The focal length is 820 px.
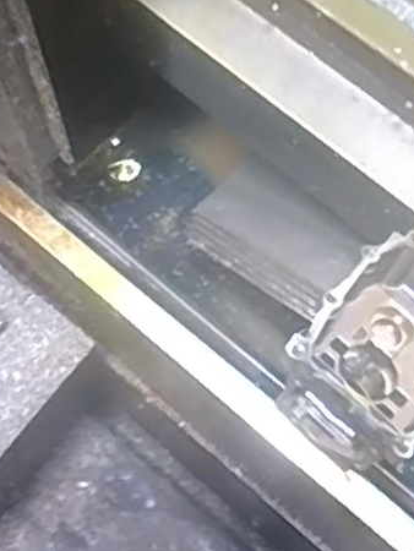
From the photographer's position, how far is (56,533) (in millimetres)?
1391

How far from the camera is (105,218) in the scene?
4.260 feet

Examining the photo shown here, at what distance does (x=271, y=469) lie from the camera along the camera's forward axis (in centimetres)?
113.6

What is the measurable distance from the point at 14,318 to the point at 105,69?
452 mm

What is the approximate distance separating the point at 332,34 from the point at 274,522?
81.2 centimetres

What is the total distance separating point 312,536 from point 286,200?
0.465 metres

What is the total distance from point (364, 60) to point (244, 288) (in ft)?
1.327

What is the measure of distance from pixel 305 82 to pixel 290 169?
0.403 ft

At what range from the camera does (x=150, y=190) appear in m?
1.291

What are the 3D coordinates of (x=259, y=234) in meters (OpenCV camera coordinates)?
(0.070, -0.054, 1.103)

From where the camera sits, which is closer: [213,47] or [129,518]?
[213,47]

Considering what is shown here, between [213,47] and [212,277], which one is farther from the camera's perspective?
[212,277]

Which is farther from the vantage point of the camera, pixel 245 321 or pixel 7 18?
pixel 245 321

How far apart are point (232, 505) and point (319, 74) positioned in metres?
0.760

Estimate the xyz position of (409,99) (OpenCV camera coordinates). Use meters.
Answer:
(0.222, -0.192, 0.907)

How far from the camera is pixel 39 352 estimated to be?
1.070 m

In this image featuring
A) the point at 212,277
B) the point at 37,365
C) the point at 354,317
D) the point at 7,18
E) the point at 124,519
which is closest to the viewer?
the point at 7,18

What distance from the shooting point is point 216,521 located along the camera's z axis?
139.5 centimetres

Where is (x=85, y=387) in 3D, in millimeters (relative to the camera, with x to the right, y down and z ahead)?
(-210, 193, 1408)

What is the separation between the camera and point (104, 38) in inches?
49.62

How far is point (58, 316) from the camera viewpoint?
1.084 m

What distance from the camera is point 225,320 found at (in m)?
1.219

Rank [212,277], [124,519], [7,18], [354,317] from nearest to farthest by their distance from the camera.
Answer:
[7,18]
[354,317]
[212,277]
[124,519]
